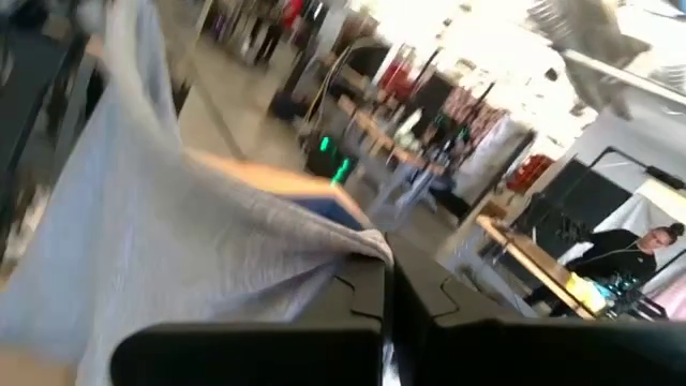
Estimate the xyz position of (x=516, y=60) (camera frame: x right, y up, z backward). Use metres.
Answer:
(2.115, 1.623, -4.180)

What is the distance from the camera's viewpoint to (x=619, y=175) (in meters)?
3.229

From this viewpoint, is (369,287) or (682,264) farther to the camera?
(682,264)

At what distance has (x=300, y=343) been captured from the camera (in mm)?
34

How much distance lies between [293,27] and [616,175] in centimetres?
428.8

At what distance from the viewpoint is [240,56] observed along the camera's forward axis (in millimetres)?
5311

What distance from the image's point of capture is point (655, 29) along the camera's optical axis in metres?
3.235

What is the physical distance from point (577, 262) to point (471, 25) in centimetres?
305.8

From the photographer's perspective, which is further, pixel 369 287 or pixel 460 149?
pixel 460 149

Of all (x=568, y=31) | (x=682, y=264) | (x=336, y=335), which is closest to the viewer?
(x=336, y=335)

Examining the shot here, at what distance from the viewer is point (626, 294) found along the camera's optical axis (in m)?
2.693

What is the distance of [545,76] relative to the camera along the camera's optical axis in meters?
4.085

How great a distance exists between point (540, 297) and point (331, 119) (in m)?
2.729

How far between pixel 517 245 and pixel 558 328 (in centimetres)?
294.8

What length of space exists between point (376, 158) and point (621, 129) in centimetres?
266.8

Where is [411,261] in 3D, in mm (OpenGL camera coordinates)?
(16, -15, -80)

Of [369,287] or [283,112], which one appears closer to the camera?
[369,287]

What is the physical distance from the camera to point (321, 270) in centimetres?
10.7

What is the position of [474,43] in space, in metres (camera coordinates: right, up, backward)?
(1.653, 1.885, -4.307)

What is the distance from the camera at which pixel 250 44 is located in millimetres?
5210

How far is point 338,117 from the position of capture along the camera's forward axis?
3943 millimetres

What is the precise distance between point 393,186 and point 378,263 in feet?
11.687

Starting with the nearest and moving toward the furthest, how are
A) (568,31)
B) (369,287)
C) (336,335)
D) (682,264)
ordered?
1. (336,335)
2. (369,287)
3. (682,264)
4. (568,31)
